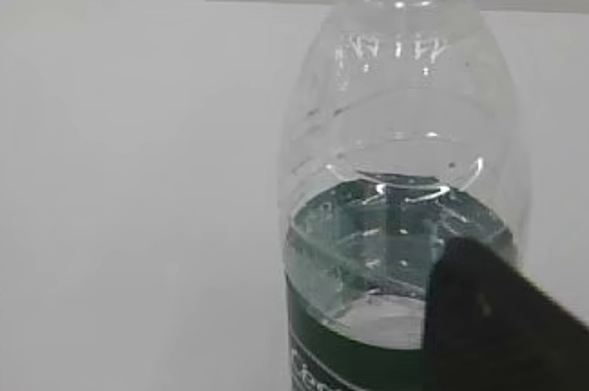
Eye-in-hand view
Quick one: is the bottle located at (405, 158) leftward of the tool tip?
no
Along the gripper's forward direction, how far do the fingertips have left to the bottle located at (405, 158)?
Roughly 65 mm ahead of the tips.
